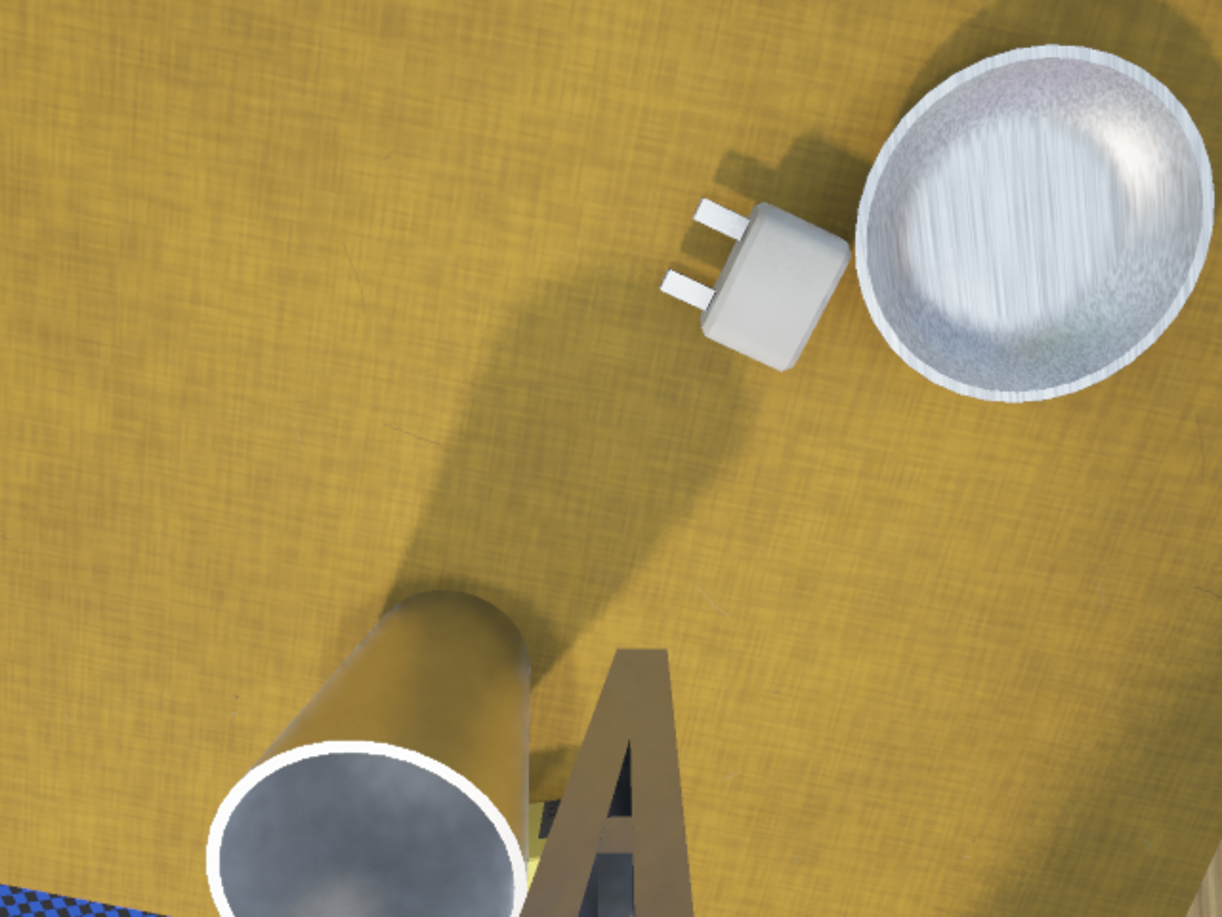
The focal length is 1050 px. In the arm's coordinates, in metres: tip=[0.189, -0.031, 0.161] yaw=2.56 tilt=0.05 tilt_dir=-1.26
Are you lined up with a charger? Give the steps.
Charger: pixel (764, 281)
Where the gripper would land: (805, 286)
Gap right in the image: about -0.011 m
Gap up in the image: about 0.001 m
Image right, in the arm's axes = (cos(yaw), sin(yaw)) = (cos(2.56), sin(2.56)) = (-0.836, 0.549)
Image up, in the arm's axes = (-sin(yaw), cos(yaw)) = (-0.549, -0.836)
Move = gap right * image right + gap up * image up = -0.011 * (-0.836, 0.549) + 0.001 * (-0.549, -0.836) = (0.009, -0.007) m
New position = tip + move = (0.189, -0.031) + (0.009, -0.007) = (0.198, -0.038) m
Length of the move = sqrt(0.009^2 + (-0.007)^2) = 0.011 m
Lined up (within 0.02 m)? 0.011 < 0.02, so yes
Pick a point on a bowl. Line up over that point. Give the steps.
Bowl: pixel (1033, 224)
Where the gripper would land: (805, 286)
Gap right in the image: about 0.067 m
Gap up in the image: about 0.014 m
Image right, in the arm's axes = (cos(yaw), sin(yaw)) = (cos(2.56), sin(2.56)) = (-0.836, 0.549)
Image up, in the arm's axes = (-sin(yaw), cos(yaw)) = (-0.549, -0.836)
Move = gap right * image right + gap up * image up = 0.067 * (-0.836, 0.549) + 0.014 * (-0.549, -0.836) = (-0.064, 0.025) m
New position = tip + move = (0.189, -0.031) + (-0.064, 0.025) = (0.125, -0.006) m
Length of the move = sqrt((-0.064)^2 + 0.025^2) = 0.069 m
Already lined up (within 0.02 m)? 0.069 >= 0.02, so no
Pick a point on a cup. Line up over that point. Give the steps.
Cup: pixel (382, 809)
Where the gripper would land: (805, 286)
Gap right in the image: about -0.126 m
Gap up in the image: about -0.160 m
Image right, in the arm's axes = (cos(yaw), sin(yaw)) = (cos(2.56), sin(2.56)) = (-0.836, 0.549)
Image up, in the arm's axes = (-sin(yaw), cos(yaw)) = (-0.549, -0.836)
Move = gap right * image right + gap up * image up = -0.126 * (-0.836, 0.549) + (-0.160) * (-0.549, -0.836) = (0.193, 0.065) m
New position = tip + move = (0.189, -0.031) + (0.193, 0.065) = (0.382, 0.034) m
Length of the move = sqrt(0.193^2 + 0.065^2) = 0.204 m
Already lined up (within 0.02 m)? 0.204 >= 0.02, so no
